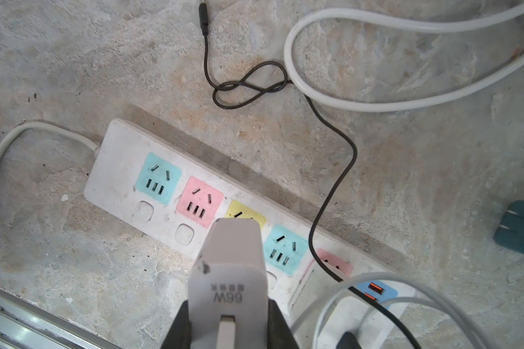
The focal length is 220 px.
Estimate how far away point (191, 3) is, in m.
0.209
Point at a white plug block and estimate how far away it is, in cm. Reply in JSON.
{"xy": [228, 286], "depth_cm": 7.5}
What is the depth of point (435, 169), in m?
0.203
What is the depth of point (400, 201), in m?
0.209
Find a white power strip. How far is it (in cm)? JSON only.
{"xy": [149, 183], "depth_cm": 19.8}
